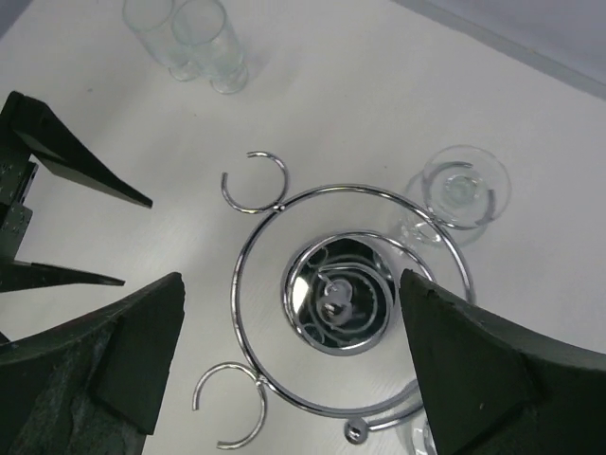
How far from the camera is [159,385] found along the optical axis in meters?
0.12

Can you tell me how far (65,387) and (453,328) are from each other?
9.2 cm

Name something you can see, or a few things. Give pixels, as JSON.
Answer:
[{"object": "wine glass rack", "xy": [337, 314]}]

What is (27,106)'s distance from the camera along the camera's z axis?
0.21m

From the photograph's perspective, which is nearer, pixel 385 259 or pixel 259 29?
pixel 385 259

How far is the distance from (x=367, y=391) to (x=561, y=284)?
25.8 cm

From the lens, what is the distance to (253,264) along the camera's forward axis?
0.48 metres

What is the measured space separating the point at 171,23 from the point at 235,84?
11.5 cm

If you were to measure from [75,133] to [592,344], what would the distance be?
2.415 ft

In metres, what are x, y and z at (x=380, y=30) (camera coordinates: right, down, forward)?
(0.109, -0.283, 0.522)

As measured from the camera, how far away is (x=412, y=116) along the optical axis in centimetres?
49.1

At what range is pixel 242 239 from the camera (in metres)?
0.49

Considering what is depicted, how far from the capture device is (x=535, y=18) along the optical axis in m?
0.46

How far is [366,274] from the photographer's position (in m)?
0.45

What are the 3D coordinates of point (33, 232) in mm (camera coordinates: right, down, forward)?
(-390, 3, 530)

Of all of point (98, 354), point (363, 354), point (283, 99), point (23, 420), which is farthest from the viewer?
point (283, 99)

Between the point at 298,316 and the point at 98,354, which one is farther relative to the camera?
the point at 298,316

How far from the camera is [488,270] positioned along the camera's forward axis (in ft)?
1.45
